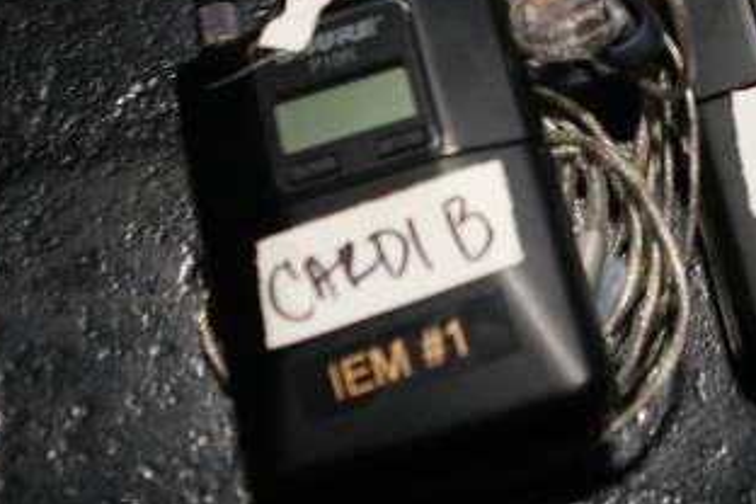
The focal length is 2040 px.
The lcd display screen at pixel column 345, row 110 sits 0.39 metres from the camera.
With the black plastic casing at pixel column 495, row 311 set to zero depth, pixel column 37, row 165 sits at 0.06 metres.
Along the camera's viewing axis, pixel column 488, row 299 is 0.38 metres out.
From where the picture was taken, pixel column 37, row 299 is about 0.43 metres away.
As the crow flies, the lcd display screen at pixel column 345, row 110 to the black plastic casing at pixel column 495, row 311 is 0.05 metres.
